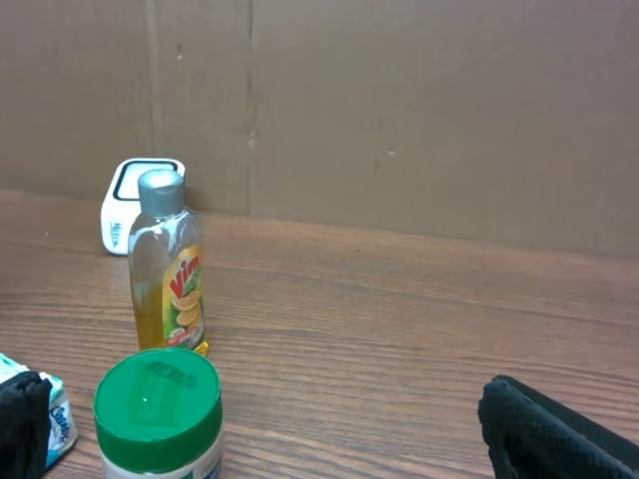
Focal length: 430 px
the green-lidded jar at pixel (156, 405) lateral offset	61 mm to the left.
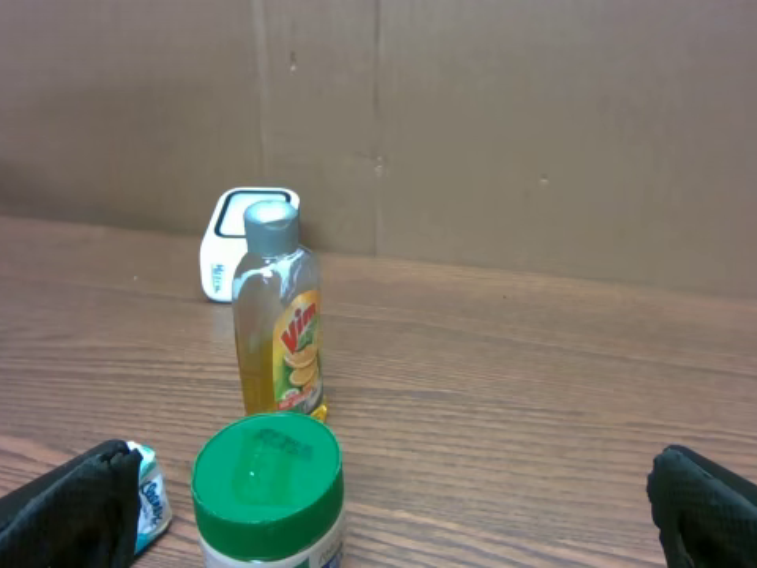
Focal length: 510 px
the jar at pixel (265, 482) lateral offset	59 mm to the left.
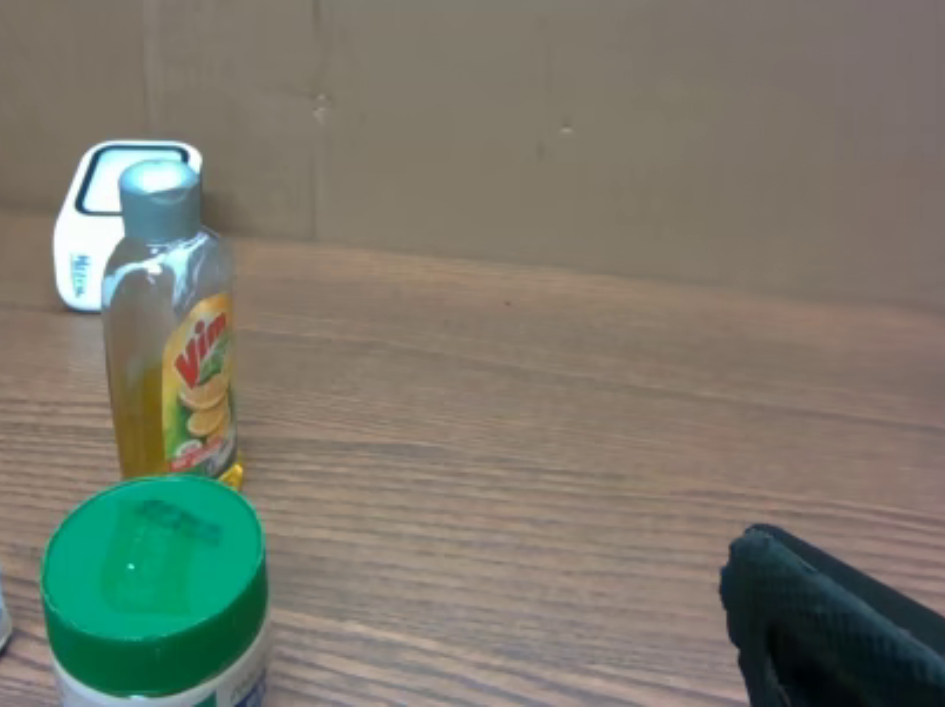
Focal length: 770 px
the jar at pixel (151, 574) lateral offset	60 mm to the left.
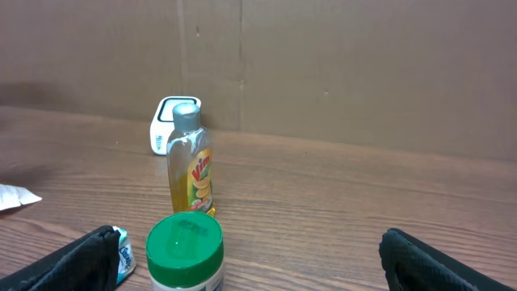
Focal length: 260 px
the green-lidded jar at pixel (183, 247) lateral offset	60 mm to the left.
